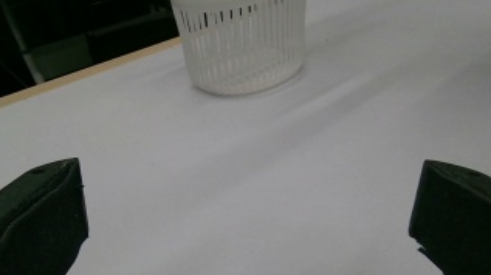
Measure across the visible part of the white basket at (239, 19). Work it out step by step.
Actual size ≈ 12.0 cm
Edge pixels: (181, 39), (304, 39)
Size in the image = 304 − 181 = 123 px
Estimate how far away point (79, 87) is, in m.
0.398
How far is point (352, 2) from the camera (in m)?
0.574
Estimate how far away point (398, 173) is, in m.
0.220
